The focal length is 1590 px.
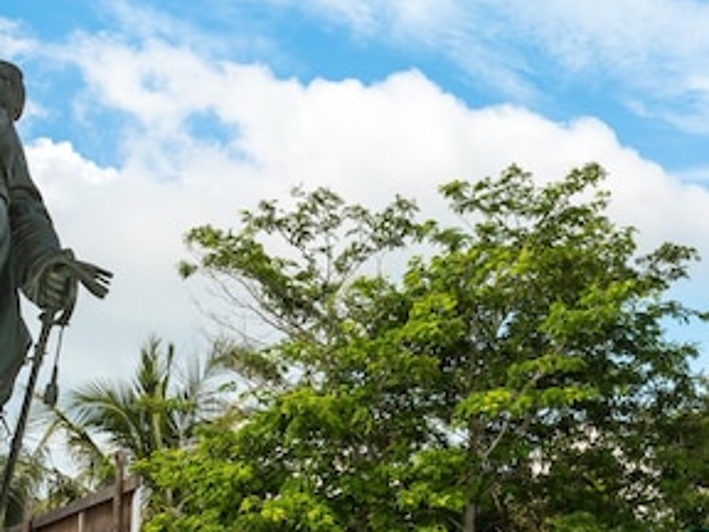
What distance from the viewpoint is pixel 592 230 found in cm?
2114

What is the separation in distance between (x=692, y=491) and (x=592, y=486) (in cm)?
141

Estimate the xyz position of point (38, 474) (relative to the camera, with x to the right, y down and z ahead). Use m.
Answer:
(-6.08, 4.00, 30.42)

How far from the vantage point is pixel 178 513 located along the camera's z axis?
73.6 feet

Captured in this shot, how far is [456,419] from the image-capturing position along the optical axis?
19.9m

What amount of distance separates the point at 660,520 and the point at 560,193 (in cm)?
454

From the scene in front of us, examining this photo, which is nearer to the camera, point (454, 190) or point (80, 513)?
point (80, 513)

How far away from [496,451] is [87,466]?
11873 mm

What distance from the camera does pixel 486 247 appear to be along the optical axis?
20.9m

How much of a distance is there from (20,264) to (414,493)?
12069 mm

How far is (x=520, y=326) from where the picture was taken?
20.5 m

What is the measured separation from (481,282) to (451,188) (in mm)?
1885

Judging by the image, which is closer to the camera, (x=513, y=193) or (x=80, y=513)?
(x=80, y=513)

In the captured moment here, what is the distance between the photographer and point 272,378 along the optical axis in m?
21.9

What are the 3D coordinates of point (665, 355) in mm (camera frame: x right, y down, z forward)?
(4110, 1184, 21104)

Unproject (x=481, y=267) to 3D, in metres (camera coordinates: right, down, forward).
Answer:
(1.62, 0.01, 20.33)

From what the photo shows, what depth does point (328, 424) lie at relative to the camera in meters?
19.1

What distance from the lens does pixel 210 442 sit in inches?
797

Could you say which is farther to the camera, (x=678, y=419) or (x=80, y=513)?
(x=678, y=419)

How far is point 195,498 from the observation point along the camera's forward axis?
804 inches

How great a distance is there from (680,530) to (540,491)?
6.59ft
